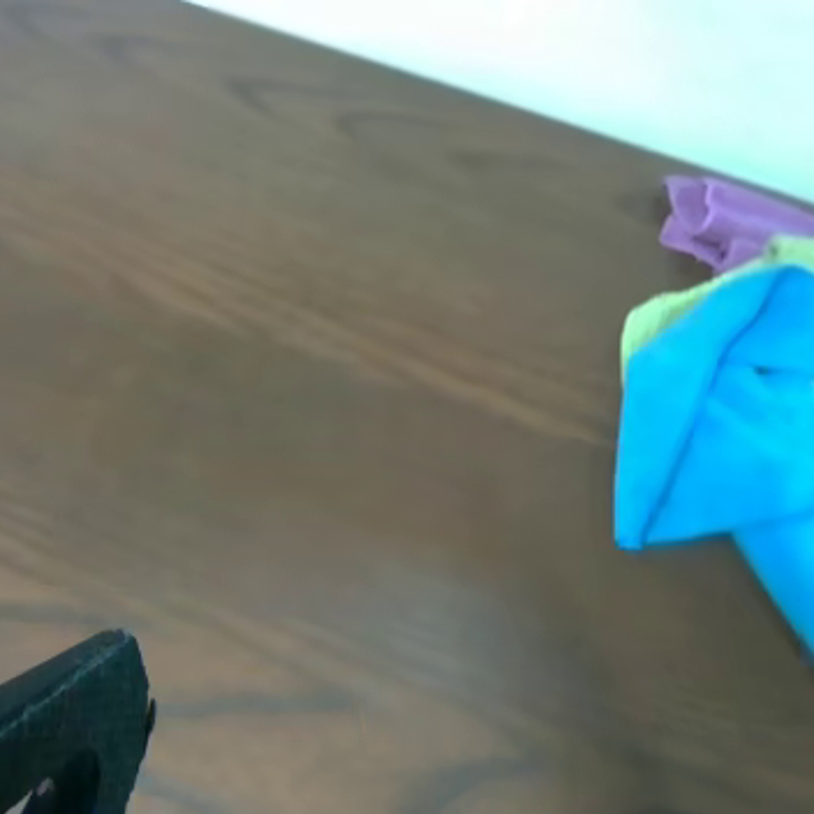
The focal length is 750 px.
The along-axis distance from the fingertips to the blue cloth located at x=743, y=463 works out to 29.6 centimetres.
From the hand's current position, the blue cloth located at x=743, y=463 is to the right.
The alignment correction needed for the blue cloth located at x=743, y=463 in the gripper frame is 13.4 centimetres to the right and 12.7 centimetres down.
